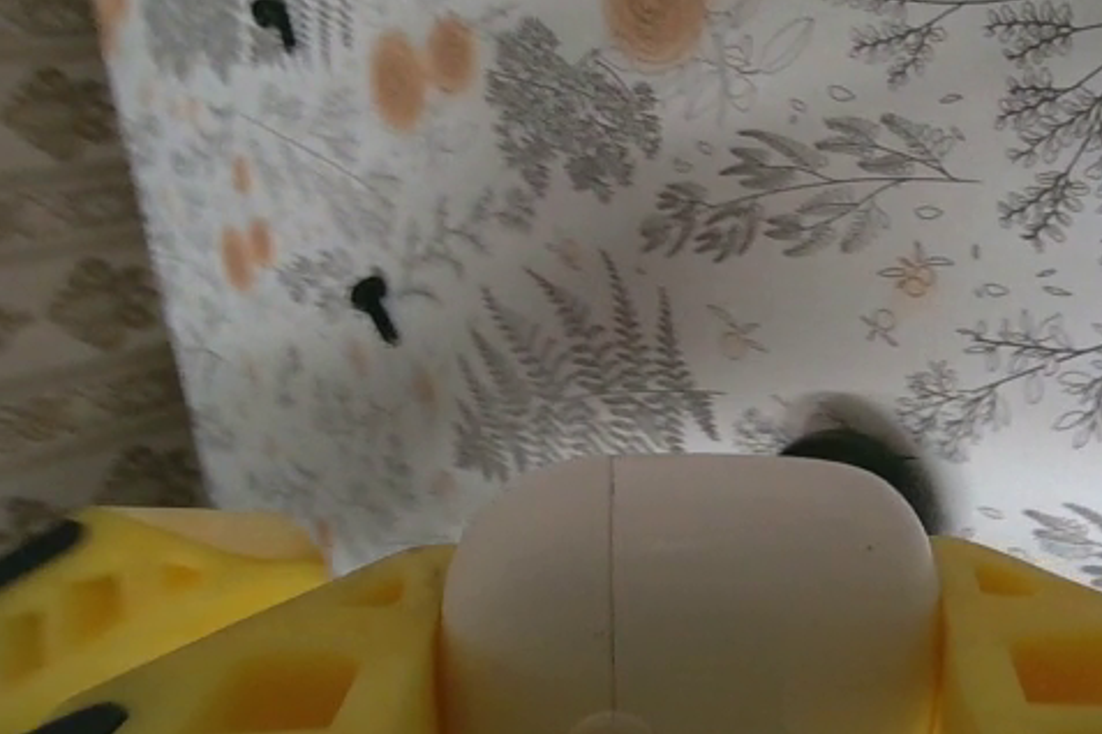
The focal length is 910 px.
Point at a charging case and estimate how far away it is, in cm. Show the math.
Pixel: (689, 598)
Edge pixels: (444, 628), (932, 628)
Span in pixels = 932 - 444 = 488 px
True span ~ 4.0 cm
Depth = focal length * true span / span in pixels = 910 * 4.0 / 488 = 7.5 cm
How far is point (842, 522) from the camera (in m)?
0.08
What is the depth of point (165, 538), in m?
0.13
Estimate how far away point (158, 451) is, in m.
0.67
